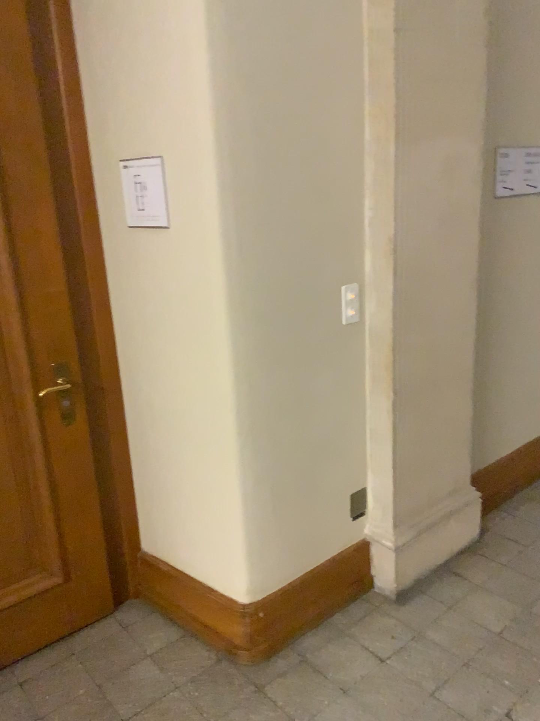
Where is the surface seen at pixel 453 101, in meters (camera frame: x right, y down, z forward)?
(0.67, -0.91, 2.17)

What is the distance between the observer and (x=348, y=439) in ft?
7.65

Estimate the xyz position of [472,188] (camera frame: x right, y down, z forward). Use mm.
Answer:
(781, -627, 2287)

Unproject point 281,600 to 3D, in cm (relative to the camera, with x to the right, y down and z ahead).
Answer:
(5, 91, 220)

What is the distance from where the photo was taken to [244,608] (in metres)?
2.12

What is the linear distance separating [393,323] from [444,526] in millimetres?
1007

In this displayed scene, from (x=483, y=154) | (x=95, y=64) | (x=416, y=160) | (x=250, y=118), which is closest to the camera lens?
(x=250, y=118)

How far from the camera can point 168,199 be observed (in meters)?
1.85

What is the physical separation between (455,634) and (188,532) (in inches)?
41.6

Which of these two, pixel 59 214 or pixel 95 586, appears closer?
pixel 59 214

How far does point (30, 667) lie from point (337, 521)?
1.24 meters

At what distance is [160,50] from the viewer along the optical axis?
1744mm

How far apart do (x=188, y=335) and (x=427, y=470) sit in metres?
1.20

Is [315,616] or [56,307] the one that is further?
[315,616]

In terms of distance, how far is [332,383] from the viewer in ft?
7.23

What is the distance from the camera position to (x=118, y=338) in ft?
7.25

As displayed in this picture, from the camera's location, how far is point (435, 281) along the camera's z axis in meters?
2.29

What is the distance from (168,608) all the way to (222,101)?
6.18 feet

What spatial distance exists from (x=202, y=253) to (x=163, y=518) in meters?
1.08

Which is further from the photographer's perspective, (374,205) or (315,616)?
(315,616)

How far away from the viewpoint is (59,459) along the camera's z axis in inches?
85.3

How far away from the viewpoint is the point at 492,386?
285cm

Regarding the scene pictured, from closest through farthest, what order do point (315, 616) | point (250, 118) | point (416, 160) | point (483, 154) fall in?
point (250, 118), point (416, 160), point (315, 616), point (483, 154)
